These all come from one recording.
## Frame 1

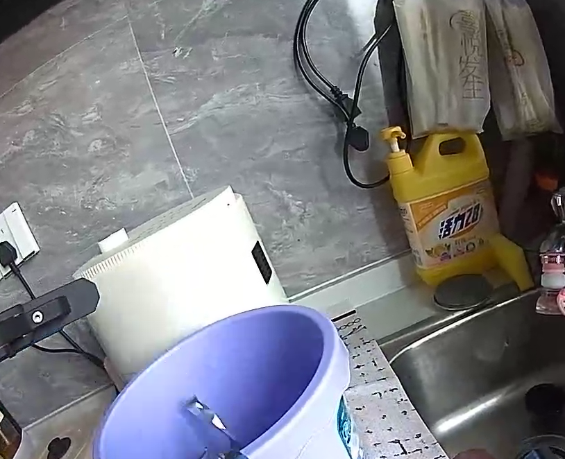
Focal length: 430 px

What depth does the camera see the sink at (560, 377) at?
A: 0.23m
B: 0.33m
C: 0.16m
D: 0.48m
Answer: D: 0.48m
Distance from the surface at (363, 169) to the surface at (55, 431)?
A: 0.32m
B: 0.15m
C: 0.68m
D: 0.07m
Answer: C: 0.68m
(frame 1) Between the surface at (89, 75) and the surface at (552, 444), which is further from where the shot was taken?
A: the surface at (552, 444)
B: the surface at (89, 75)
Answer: B: the surface at (89, 75)
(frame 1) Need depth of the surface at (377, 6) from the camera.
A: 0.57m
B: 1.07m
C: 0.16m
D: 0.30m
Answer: A: 0.57m
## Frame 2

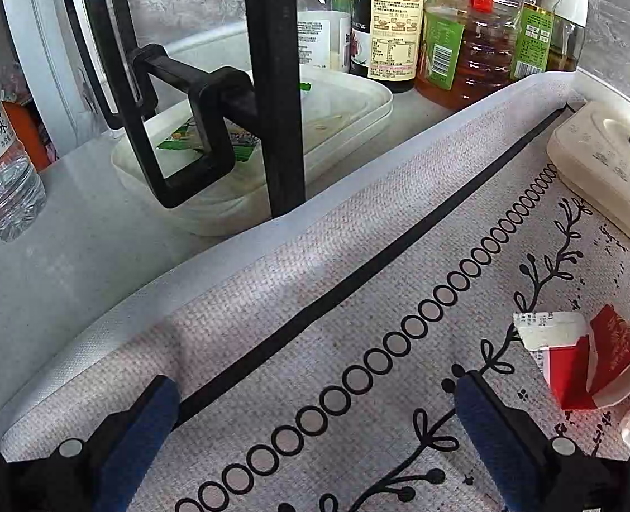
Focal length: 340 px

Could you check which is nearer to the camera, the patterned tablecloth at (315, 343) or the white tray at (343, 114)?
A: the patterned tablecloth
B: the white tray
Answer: A: the patterned tablecloth
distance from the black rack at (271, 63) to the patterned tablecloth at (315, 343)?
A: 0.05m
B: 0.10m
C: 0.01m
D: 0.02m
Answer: B: 0.10m
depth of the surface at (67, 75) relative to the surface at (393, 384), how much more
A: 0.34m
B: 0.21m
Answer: A: 0.34m
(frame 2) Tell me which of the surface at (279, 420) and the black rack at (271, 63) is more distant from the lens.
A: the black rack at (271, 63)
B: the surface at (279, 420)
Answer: B: the surface at (279, 420)
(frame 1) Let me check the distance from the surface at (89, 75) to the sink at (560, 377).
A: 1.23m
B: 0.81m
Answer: B: 0.81m
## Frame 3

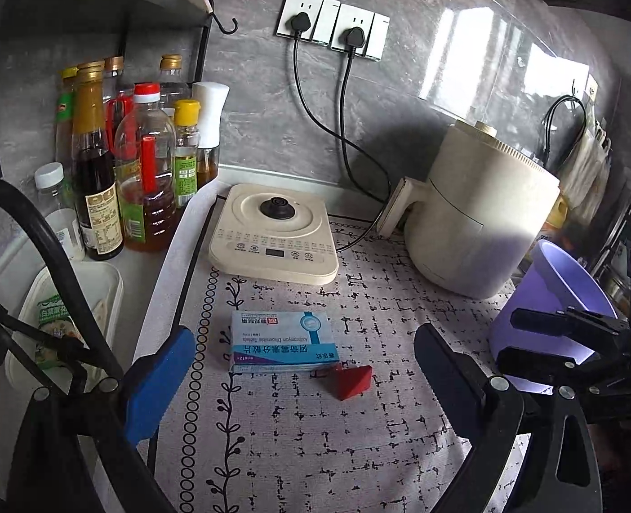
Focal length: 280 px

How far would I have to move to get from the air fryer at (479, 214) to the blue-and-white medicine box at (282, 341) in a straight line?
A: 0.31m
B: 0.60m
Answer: A: 0.31m
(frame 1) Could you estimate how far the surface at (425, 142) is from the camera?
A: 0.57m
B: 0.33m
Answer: A: 0.57m
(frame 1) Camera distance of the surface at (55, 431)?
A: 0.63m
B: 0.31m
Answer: A: 0.63m
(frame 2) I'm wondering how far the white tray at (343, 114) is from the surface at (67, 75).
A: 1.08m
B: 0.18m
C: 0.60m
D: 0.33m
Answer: C: 0.60m
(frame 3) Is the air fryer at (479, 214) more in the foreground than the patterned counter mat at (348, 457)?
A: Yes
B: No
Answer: B: No
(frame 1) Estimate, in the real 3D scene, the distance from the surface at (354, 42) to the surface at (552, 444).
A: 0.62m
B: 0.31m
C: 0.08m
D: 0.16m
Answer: A: 0.62m
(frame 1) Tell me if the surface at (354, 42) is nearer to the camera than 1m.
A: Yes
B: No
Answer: A: Yes
